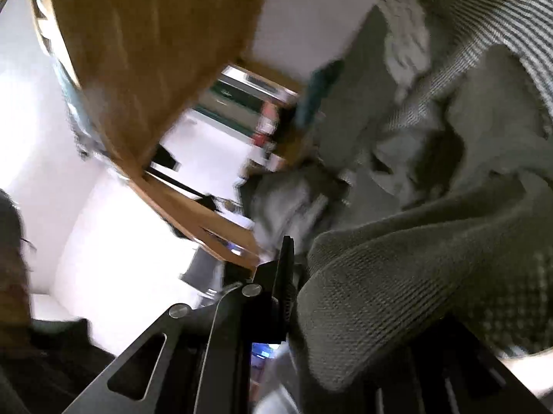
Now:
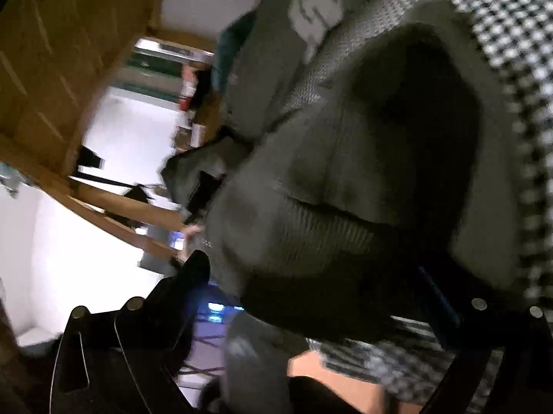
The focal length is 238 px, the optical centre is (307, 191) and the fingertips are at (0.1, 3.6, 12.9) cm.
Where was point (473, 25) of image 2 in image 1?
[524, 64]
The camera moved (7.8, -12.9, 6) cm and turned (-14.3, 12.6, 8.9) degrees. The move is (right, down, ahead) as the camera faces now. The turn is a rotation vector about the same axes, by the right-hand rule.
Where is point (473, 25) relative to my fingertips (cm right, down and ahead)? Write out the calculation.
In image 1: (524, 64)
Lens distortion: too large to triangulate
Depth ≈ 11.8 cm
Right of the camera ≈ 13.2 cm
Down from the camera ≈ -13.2 cm
From the fingertips = (right, down, depth) − fingertips = (13.2, -13.2, 11.8) − (0.1, 3.6, 12.9) = (13.1, -16.8, -1.1) cm
Would the fingertips close on that exact spot? no
